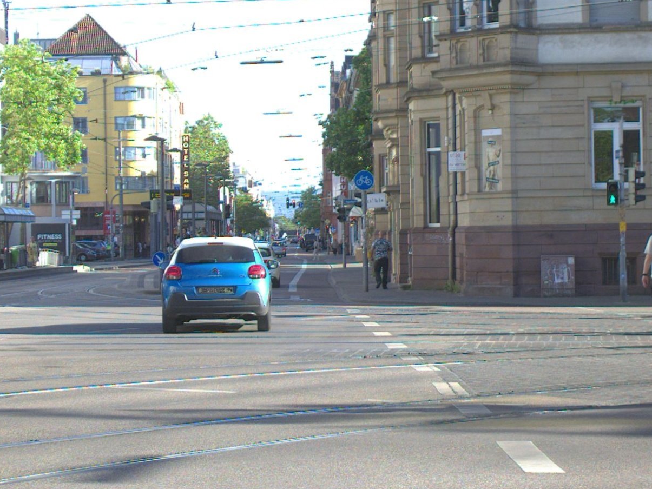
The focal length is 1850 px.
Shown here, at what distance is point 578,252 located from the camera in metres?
44.3

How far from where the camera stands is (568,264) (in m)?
44.0

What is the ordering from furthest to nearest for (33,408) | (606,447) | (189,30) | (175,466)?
(189,30)
(33,408)
(606,447)
(175,466)

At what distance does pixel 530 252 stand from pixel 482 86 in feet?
13.7

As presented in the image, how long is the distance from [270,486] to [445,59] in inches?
1616

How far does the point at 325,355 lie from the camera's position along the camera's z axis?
24.2 metres

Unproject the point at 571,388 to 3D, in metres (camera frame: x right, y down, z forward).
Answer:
(2.38, 1.39, 18.05)

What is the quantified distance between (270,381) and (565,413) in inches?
184

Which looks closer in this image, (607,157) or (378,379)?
(378,379)

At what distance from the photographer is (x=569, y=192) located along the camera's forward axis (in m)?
44.5

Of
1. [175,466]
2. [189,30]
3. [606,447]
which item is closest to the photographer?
[175,466]

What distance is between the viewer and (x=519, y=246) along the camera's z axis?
44.5 metres

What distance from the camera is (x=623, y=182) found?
49926 millimetres

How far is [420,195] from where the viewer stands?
59320mm

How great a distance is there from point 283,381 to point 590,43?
26.3 m

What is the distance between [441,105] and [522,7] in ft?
25.9

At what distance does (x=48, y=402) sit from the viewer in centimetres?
1727

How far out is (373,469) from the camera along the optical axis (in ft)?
39.7

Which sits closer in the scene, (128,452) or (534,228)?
(128,452)

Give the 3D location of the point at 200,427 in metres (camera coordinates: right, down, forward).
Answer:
(-0.99, 1.44, 14.68)

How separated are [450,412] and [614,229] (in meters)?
28.9

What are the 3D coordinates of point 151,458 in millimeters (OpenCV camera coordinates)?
(-1192, 1454, 12625)

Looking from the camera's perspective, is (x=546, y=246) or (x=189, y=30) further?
(x=546, y=246)
